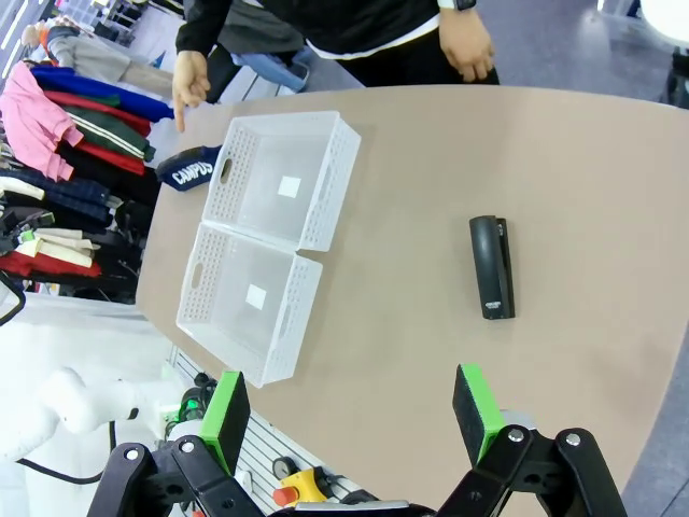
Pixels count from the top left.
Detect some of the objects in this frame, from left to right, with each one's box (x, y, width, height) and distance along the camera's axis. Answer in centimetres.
1. pink sweatshirt: [0, 61, 83, 120]; 129.1 cm
2. red garment: [0, 252, 101, 25]; 156.3 cm
3. blue garment: [0, 168, 110, 38]; 163.6 cm
4. blue garment: [31, 66, 142, 56]; 140.5 cm
5. red garment: [44, 90, 107, 47]; 176.3 cm
6. blue garment: [45, 191, 64, 32]; 173.2 cm
7. red garment: [76, 140, 69, 36]; 176.5 cm
8. navy blue cap: [156, 146, 65, 45]; 86.1 cm
9. white plastic basket: [177, 223, 145, 165]; 71.2 cm
10. white plastic basket: [202, 112, 159, 139]; 70.2 cm
11. blue garment: [233, 47, 79, 46]; 197.8 cm
12. black stapler: [469, 215, 46, 105]; 40.6 cm

